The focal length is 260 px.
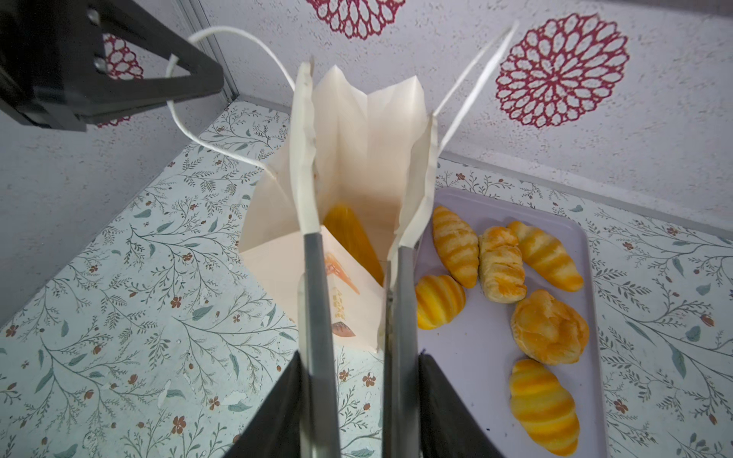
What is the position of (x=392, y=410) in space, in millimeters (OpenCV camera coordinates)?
(9, 53, 77)

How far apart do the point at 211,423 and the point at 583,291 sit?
56.9 centimetres

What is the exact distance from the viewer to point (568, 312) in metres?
0.35

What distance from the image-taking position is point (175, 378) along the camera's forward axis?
0.36m

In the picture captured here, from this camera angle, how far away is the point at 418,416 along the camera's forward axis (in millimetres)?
78

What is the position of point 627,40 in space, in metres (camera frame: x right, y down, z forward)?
(0.363, -0.235, 0.352)

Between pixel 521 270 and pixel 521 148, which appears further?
pixel 521 148

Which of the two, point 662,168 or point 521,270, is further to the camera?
point 662,168

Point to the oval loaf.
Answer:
[351, 241]

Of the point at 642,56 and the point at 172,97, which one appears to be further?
the point at 642,56

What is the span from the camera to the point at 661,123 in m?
0.41

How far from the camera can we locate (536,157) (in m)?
0.53

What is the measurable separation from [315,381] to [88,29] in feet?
0.61

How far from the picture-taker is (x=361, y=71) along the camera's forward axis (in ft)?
1.76

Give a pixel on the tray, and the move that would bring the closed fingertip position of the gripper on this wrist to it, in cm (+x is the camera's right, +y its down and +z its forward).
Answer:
[475, 357], offset (16.0, 12.9, 27.1)

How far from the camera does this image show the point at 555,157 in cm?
51.4

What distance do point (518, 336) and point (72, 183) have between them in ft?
2.67

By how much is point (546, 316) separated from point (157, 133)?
2.732 ft

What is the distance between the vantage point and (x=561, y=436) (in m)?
0.29
